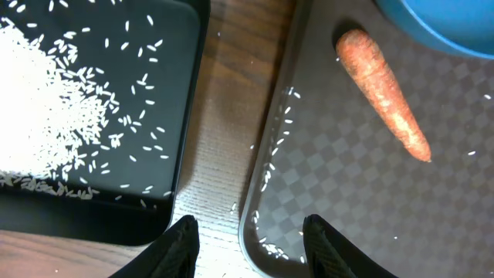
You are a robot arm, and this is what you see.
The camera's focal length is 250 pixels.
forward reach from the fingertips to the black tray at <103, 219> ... 7.2 centimetres
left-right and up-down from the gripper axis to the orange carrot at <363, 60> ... 8.5 centimetres right and 4.3 centimetres up
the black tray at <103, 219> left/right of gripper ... Left
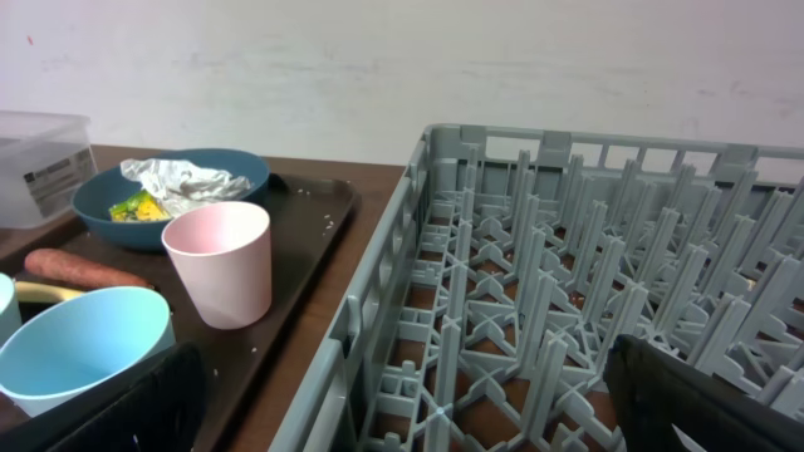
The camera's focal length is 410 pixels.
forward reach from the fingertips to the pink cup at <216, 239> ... 22.7 centimetres
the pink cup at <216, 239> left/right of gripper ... Left
